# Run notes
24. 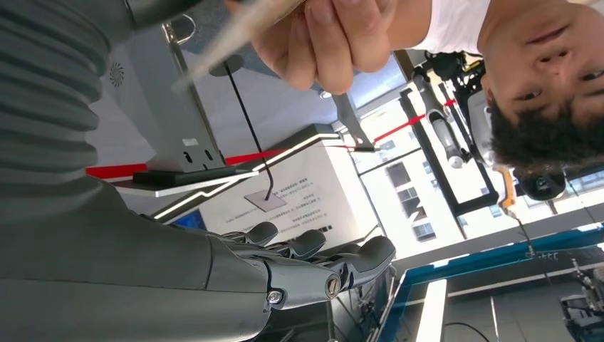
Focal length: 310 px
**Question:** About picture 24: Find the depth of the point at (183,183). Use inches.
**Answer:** Approximately 41.1 in

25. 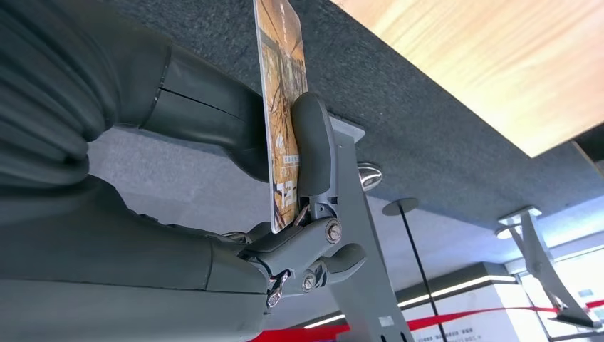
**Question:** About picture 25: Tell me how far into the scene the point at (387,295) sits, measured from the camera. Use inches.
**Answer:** Approximately 41.4 in

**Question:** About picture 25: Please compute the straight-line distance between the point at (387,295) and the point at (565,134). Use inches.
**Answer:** Approximately 32.0 in

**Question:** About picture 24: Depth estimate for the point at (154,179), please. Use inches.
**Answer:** Approximately 42.0 in

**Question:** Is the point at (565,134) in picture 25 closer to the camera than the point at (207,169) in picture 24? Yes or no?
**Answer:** Yes

